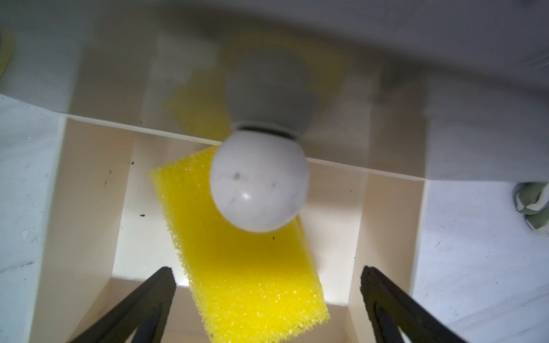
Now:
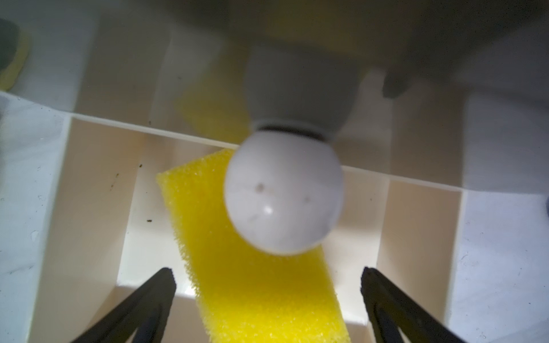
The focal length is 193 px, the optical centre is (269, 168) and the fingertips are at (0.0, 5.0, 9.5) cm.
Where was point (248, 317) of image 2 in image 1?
[237, 298]
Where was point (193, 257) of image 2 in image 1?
[185, 247]
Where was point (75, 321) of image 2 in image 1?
[73, 311]
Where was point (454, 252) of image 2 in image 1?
[418, 233]
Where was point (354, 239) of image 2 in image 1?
[336, 227]
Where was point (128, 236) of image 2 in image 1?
[122, 230]
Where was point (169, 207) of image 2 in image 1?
[161, 201]
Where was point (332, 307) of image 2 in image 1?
[313, 286]
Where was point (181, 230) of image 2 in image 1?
[173, 222]
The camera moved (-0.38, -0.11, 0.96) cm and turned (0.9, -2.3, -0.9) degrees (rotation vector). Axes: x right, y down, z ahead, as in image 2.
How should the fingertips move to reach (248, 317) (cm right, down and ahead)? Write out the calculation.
Same point in image 1: (237, 298)
Lens distortion: small
With the camera's turn undone = (237, 298) rotated by (-0.9, 2.3, 0.9) degrees = (243, 301)
Shift in y = 301 − 317 = -16 px
Pixels from centre = 301 − 168 = 133 px
Depth = (focal length × move down − pixels from centre × move ahead) ÷ shift = (193 × (-0.11) − 133 × 0.96) ÷ (-16) = (-21.23 − 127.68) ÷ (-16) = -148.91 ÷ (-16) = 9.3 cm
Right of the camera ≈ -1.0 cm
Down from the camera ≈ 6.7 cm
From the fingertips = (right, down, depth) − fingertips = (-1.0, 6.7, 9.3) − (0.0, 5.0, 9.5) = (-1.0, 1.7, -0.2) cm
If I closed now, would that point be between the fingertips? maybe
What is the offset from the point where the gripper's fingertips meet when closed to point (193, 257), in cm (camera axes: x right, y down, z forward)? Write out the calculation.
Same point in image 1: (185, 247)
Lens distortion: small
With the camera's turn undone = (185, 247) rotated by (-0.9, 2.3, 0.9) degrees = (192, 248)
Shift in y = 248 − 257 = -9 px, too small to triangulate
Estimated depth ≈ 9.7 cm
Right of the camera ≈ -3.9 cm
Down from the camera ≈ 4.2 cm
From the fingertips = (right, down, depth) − fingertips = (-3.9, 4.2, 9.7) − (0.0, 5.0, 9.5) = (-3.9, -0.8, 0.2) cm
If I closed now, would that point be between the fingertips? maybe
